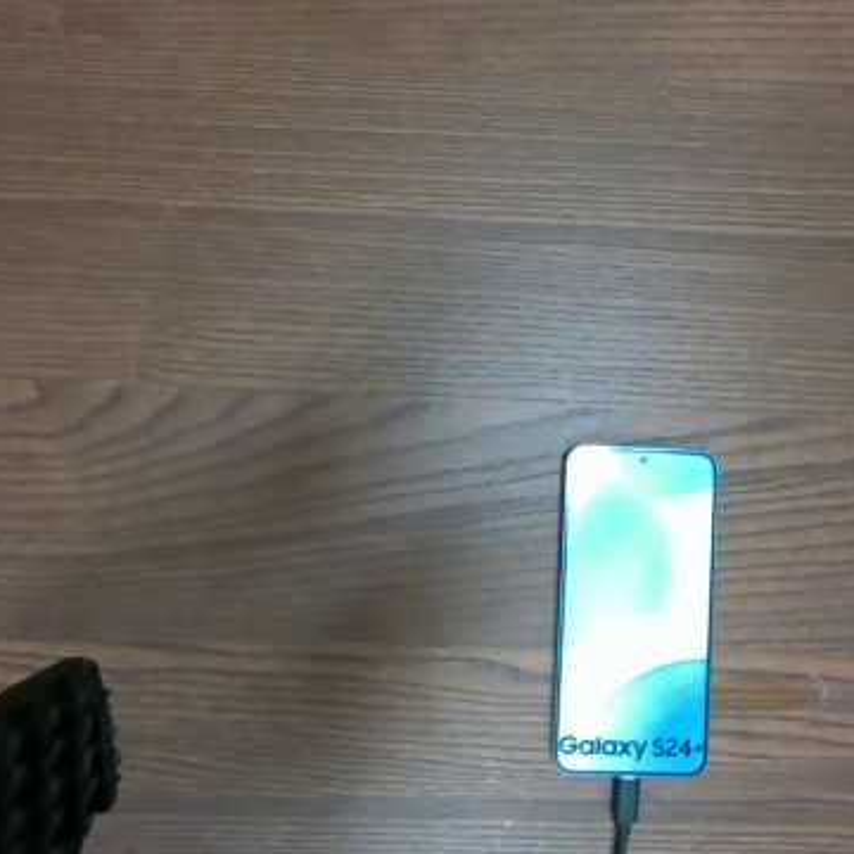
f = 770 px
Query: Could you estimate how far the phone is from the fingertips of the gripper? No need to be exact. Spell it out.
Result: eleven inches
Query: Would moving the gripper 4.8 inches in its pointing direction leave it still before the connector?
Result: yep
Query: The connector sideways from the fingers: how far? No need to be exact. Spell it out.
Result: three inches to the right
